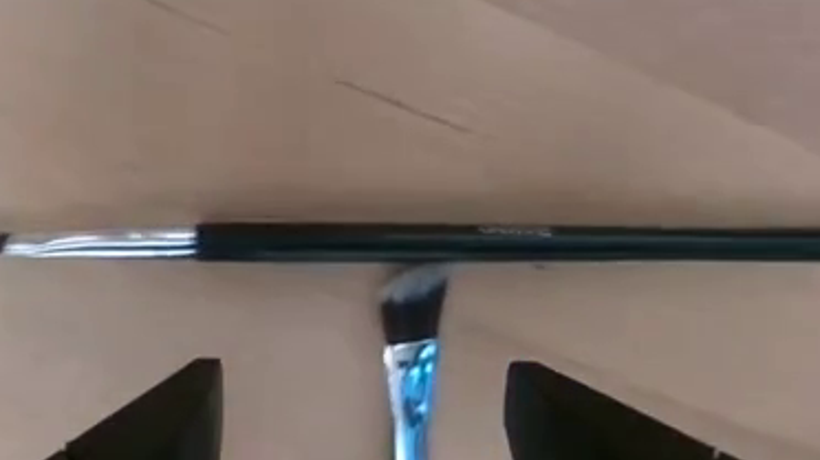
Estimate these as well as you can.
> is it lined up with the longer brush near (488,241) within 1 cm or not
no
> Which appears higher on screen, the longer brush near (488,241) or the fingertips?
the longer brush near (488,241)
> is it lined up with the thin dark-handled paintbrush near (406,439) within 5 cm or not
yes
